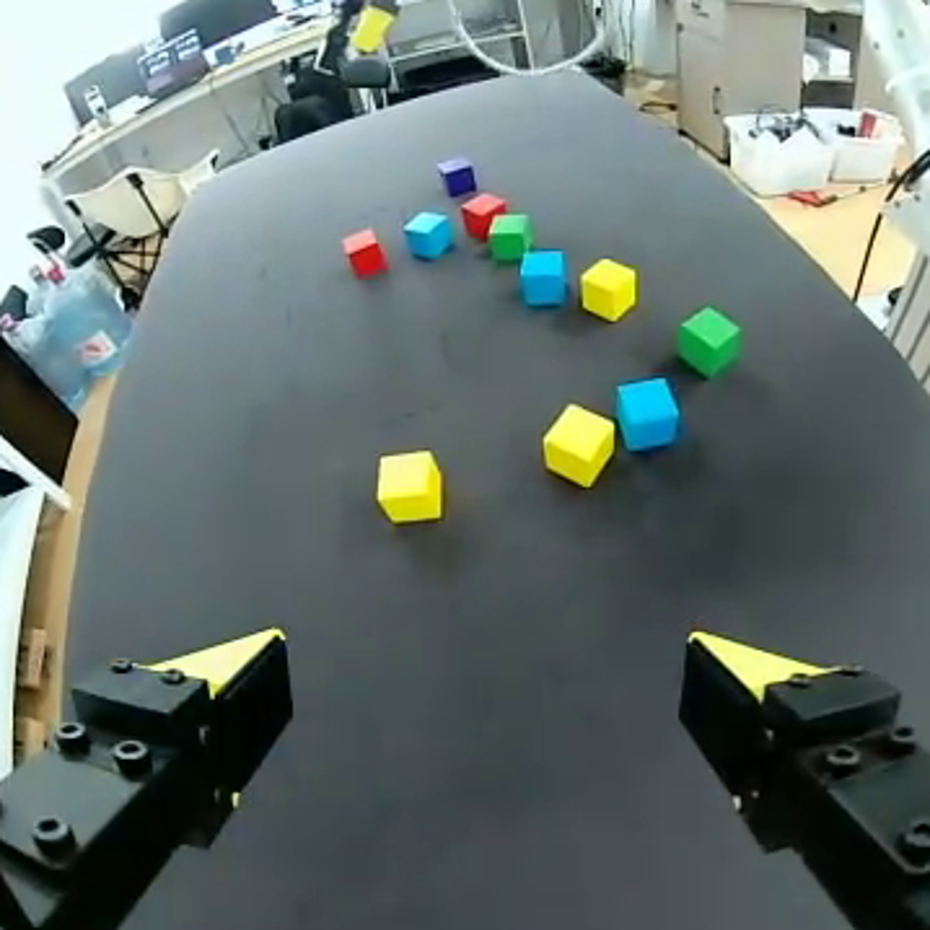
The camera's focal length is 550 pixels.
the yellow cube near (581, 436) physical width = 3.5 cm
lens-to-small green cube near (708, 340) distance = 32.9 cm
